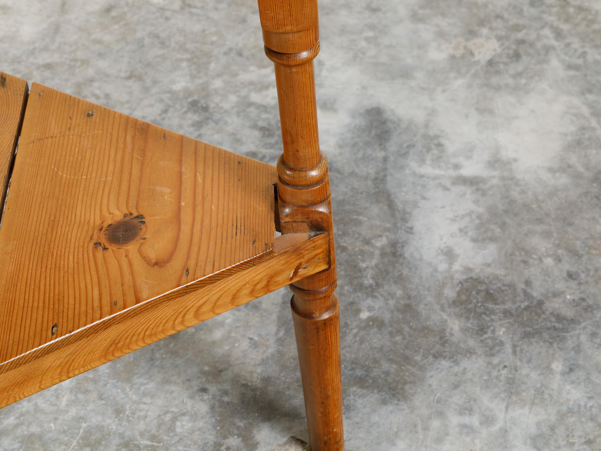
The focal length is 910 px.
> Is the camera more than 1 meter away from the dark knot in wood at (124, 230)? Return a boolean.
False
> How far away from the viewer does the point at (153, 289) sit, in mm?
Its depth is about 580 millimeters.
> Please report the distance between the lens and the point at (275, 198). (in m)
Looks like 0.647 meters.
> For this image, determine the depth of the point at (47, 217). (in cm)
Somewhere near 62.1 centimeters.
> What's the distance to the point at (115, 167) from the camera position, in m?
About 0.656 meters from the camera.
